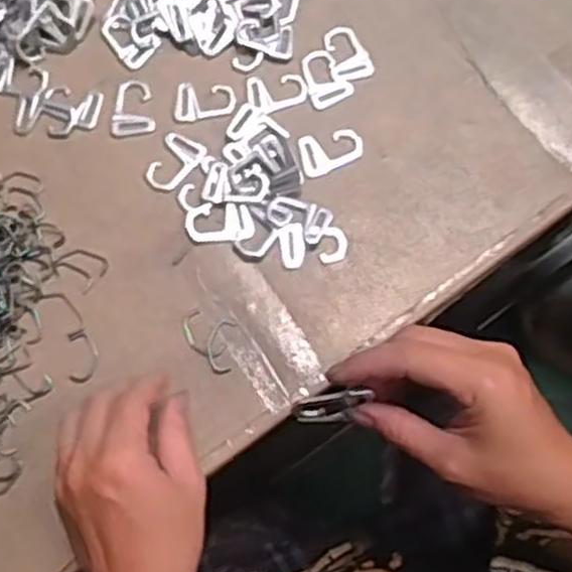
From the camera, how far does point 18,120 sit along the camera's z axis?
1.830 ft

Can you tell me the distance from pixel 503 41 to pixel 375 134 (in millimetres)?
114

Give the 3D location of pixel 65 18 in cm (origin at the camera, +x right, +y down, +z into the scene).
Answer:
(-15.6, -18.9, 56.4)

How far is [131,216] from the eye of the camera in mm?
535

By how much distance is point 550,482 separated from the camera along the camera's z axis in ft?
1.230

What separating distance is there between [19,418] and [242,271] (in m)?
0.167

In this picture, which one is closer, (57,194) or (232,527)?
(57,194)

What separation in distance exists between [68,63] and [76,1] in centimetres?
4.4

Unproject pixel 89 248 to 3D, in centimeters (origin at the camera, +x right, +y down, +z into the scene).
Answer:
(-13.0, -2.5, 52.9)

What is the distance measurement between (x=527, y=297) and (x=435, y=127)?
0.816 meters

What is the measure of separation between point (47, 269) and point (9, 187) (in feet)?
0.212

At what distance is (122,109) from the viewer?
55.9cm

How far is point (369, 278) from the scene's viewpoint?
520 mm

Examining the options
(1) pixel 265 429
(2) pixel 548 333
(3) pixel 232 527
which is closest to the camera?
(1) pixel 265 429

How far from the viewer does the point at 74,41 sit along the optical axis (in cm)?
56.8

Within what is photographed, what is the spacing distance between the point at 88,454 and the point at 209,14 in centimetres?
33.0

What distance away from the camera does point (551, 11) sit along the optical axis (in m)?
0.567

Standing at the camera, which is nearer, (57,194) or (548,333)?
(57,194)

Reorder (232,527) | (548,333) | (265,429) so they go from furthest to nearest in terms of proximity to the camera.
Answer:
(548,333) > (232,527) > (265,429)

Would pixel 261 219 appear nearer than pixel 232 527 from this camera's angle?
Yes

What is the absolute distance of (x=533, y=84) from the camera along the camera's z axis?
55.5 cm

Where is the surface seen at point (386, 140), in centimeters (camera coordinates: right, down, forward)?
(6.8, -9.9, 54.6)

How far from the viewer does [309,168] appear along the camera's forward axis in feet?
1.772
